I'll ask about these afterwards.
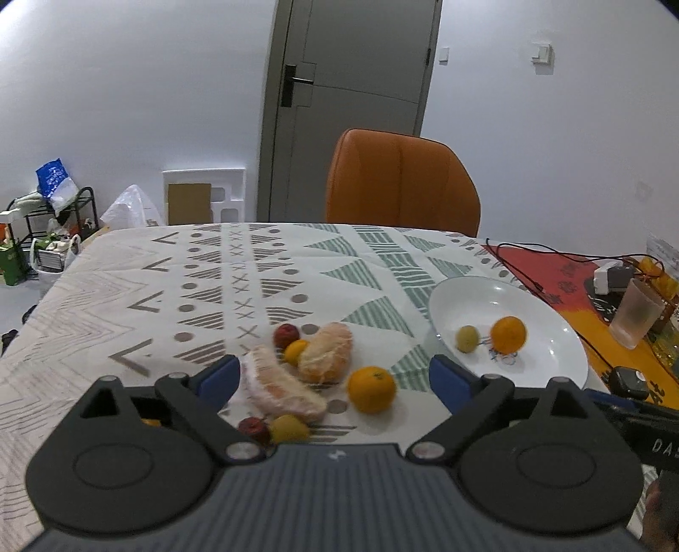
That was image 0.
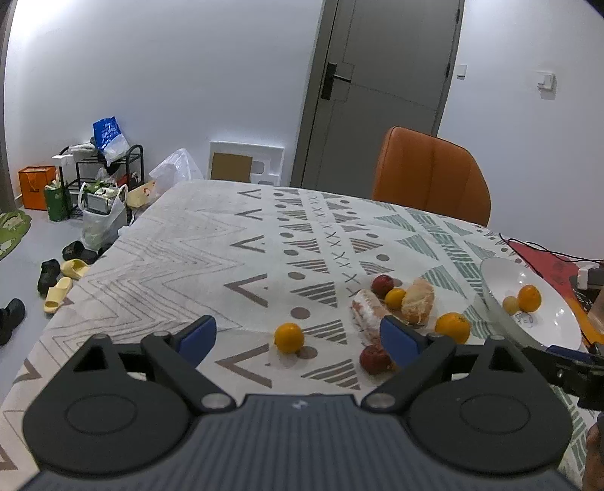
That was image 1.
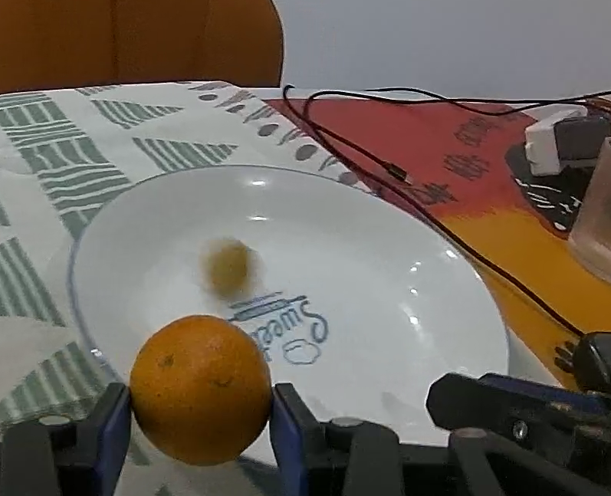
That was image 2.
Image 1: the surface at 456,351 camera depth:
3 in.
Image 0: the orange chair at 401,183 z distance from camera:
33 in.
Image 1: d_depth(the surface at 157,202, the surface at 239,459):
14 in.
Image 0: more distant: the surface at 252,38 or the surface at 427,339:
The surface at 252,38.
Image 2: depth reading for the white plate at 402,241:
13 in.
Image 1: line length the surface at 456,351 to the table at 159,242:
13 in.
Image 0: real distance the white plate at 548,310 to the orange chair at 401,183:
23 in.
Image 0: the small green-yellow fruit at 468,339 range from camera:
12 in.
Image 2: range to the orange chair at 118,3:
28 in.
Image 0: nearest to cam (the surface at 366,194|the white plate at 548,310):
The white plate at 548,310.
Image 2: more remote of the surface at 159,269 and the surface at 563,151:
The surface at 563,151.
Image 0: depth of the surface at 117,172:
53 in.
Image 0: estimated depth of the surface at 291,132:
60 in.
